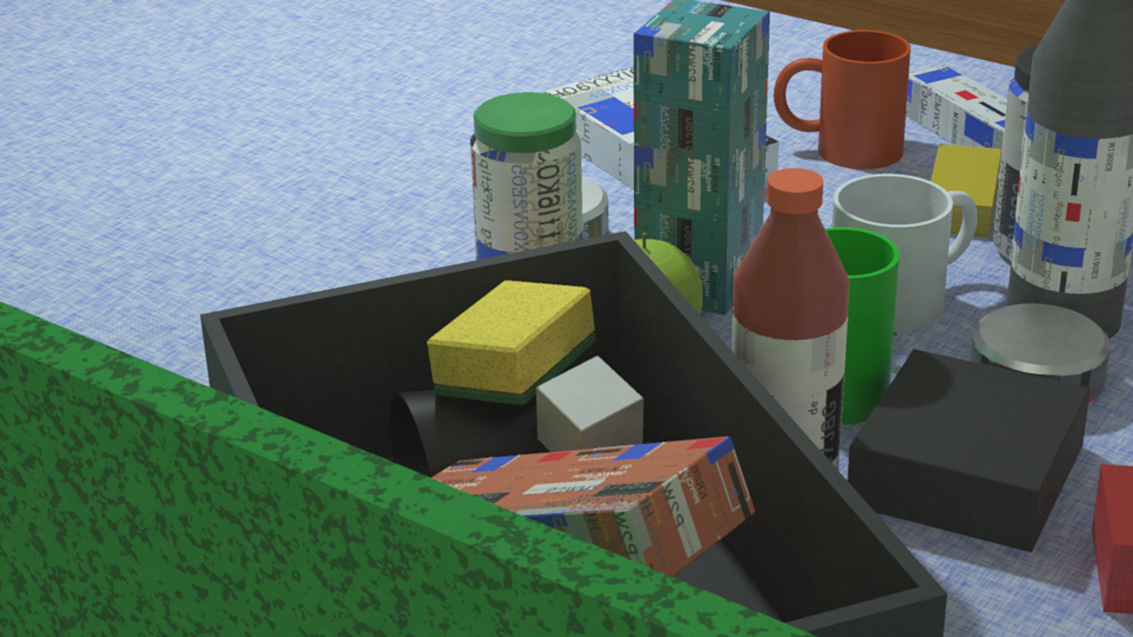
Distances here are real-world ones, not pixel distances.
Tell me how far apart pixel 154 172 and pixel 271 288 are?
0.224 metres

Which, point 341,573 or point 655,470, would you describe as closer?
point 341,573

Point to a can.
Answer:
(1044, 344)

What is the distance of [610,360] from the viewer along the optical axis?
1.214m

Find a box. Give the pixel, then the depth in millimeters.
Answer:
(702, 135), 1272 millimeters

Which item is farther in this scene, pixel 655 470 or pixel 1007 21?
pixel 1007 21

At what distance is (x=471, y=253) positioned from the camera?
1.417m

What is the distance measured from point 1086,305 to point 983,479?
0.235 m

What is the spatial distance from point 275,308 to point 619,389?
0.207m

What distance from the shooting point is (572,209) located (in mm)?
1289

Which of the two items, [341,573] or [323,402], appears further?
[323,402]

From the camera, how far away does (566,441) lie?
105.3cm

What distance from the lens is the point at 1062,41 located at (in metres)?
1.204

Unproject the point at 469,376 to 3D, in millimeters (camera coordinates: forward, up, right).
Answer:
(1070, -32, -53)

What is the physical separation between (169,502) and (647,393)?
56.2 cm

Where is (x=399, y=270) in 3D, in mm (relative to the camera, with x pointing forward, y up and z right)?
(1397, 34, -119)

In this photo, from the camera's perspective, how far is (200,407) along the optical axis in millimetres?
629

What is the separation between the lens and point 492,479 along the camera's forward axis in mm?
1001

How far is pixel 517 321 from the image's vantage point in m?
1.084
